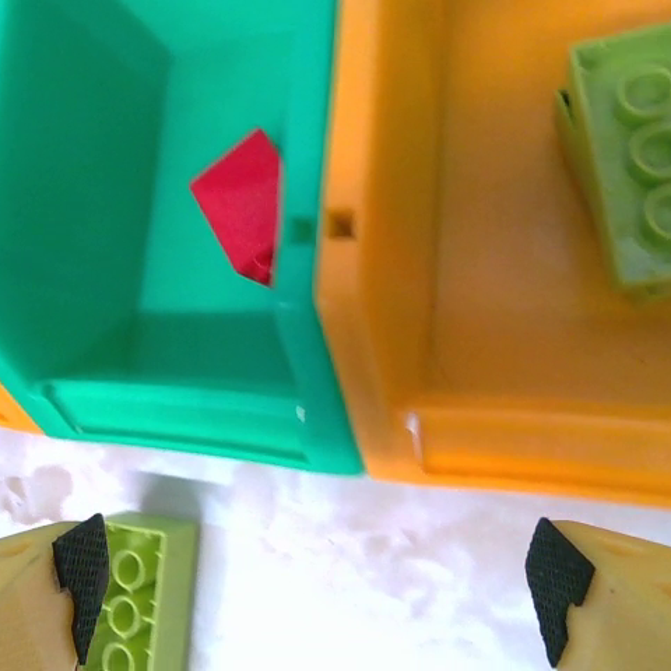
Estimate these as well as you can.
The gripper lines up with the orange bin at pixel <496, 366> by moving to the right.
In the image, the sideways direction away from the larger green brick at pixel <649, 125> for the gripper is left.
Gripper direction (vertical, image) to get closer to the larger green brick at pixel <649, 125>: up.
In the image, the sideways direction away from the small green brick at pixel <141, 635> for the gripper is right.
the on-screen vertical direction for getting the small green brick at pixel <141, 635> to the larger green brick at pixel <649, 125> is up
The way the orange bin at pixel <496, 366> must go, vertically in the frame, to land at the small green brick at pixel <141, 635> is down.
